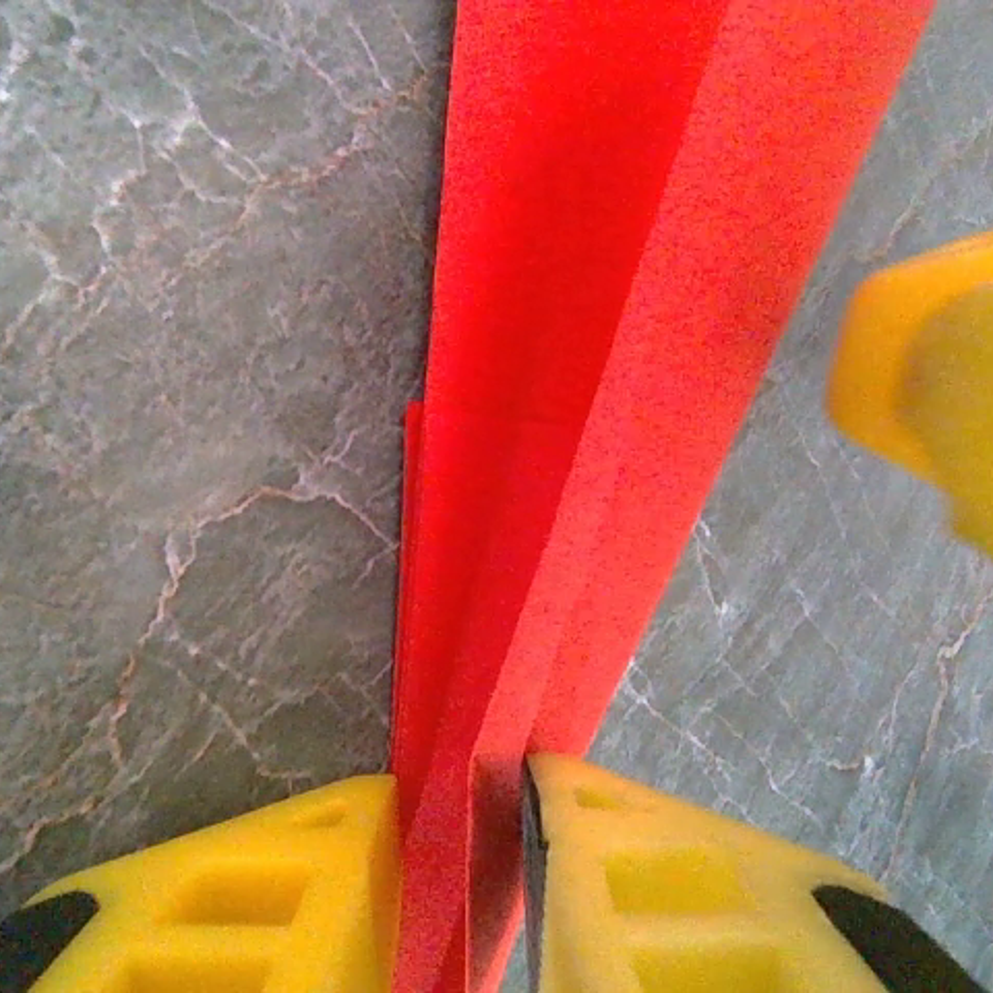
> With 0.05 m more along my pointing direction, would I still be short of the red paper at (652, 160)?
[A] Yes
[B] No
[B]
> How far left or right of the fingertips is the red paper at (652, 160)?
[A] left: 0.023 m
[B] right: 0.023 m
[B]
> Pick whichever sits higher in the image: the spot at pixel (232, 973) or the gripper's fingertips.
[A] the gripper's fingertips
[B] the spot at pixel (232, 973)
[A]
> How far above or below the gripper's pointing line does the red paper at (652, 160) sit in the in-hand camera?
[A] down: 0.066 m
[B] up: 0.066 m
[B]
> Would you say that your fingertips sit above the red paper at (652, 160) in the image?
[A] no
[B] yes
[A]
